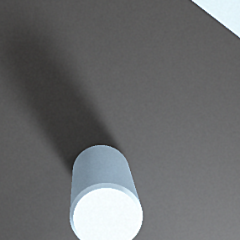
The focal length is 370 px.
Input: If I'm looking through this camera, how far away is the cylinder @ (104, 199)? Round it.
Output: 13 cm
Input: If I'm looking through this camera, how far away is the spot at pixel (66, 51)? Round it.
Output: 15 cm
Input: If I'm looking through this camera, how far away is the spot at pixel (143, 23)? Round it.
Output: 15 cm
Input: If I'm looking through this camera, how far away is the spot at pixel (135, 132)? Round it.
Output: 17 cm
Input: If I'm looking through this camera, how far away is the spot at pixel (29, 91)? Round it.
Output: 16 cm
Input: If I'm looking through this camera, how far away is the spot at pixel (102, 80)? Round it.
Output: 16 cm
